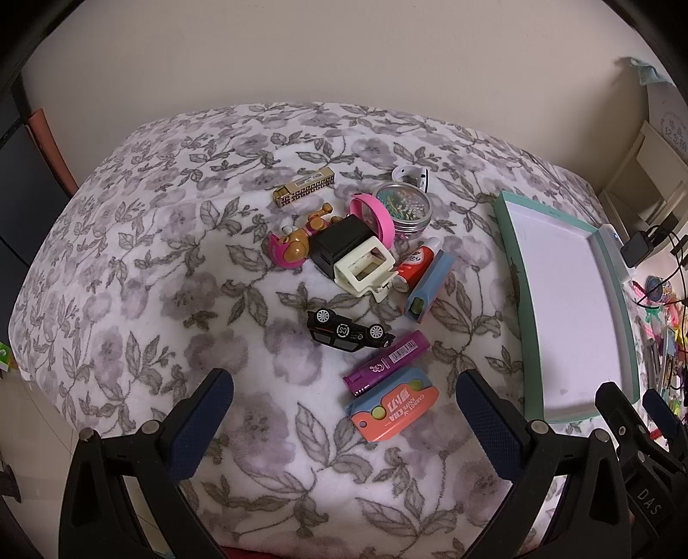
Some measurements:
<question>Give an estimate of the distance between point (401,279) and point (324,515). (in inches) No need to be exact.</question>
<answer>9 inches.</answer>
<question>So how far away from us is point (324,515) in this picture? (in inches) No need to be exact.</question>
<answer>6 inches.</answer>
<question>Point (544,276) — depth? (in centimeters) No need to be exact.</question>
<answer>27 centimeters.</answer>
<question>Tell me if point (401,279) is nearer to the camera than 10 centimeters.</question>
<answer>Nope.</answer>
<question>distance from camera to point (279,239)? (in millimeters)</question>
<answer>245 millimeters.</answer>
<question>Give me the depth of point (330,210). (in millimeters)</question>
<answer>254 millimeters.</answer>
